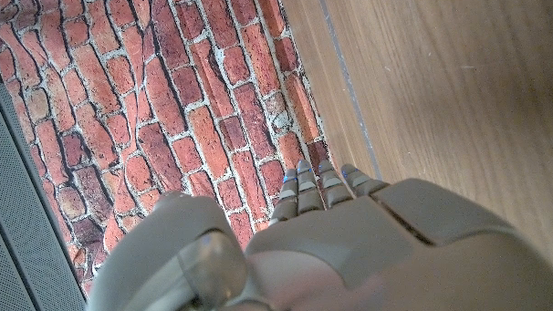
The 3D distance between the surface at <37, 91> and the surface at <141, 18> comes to 38.5 cm.
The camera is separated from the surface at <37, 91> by 62.3 cm.
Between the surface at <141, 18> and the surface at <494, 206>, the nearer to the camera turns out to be the surface at <494, 206>.
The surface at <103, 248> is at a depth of 59.4 cm.
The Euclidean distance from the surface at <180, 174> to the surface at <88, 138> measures 30.0 cm.
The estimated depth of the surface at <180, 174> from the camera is 57.3 cm.
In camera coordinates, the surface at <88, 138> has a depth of 60.1 cm.
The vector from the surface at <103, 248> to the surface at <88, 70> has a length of 48.1 cm.
